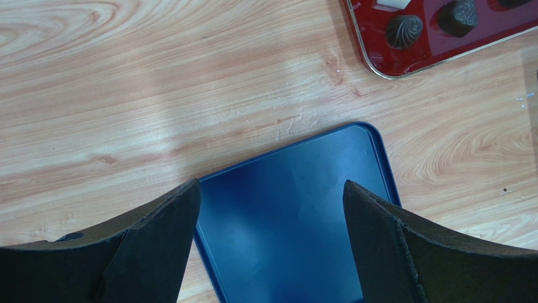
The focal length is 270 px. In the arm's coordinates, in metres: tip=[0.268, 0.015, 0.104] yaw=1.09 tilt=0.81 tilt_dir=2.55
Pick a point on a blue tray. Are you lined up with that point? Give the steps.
Blue tray: at (271, 237)
Spot straight below the gripper: (260, 168)
Gap right in the image: about 0.011 m
Gap up in the image: about -0.065 m
Image right, in the arm's axes = (cos(yaw), sin(yaw)) = (cos(1.09), sin(1.09)) = (0.462, 0.887)
Image up, in the arm's axes = (-sin(yaw), cos(yaw)) = (-0.887, 0.462)
Move = gap right * image right + gap up * image up = 0.011 * (0.462, 0.887) + (-0.065) * (-0.887, 0.462) = (0.063, -0.020) m
Goal = tip + move = (0.268, 0.015) + (0.063, -0.020) = (0.331, -0.005) m
Length of the move = sqrt(0.063^2 + (-0.020)^2) = 0.066 m
Lined up (within 0.02 m)? 0.066 >= 0.02, so no
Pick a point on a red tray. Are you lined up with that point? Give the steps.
Red tray: at (505, 23)
Spot straight below the gripper: (260, 168)
Gap right in the image: about 0.237 m
Gap up in the image: about 0.140 m
Image right, in the arm's axes = (cos(yaw), sin(yaw)) = (cos(1.09), sin(1.09)) = (0.462, 0.887)
Image up, in the arm's axes = (-sin(yaw), cos(yaw)) = (-0.887, 0.462)
Move = gap right * image right + gap up * image up = 0.237 * (0.462, 0.887) + 0.140 * (-0.887, 0.462) = (-0.015, 0.275) m
Goal = tip + move = (0.268, 0.015) + (-0.015, 0.275) = (0.253, 0.290) m
Length of the move = sqrt((-0.015)^2 + 0.275^2) = 0.275 m
Lined up (within 0.02 m)? 0.275 >= 0.02, so no
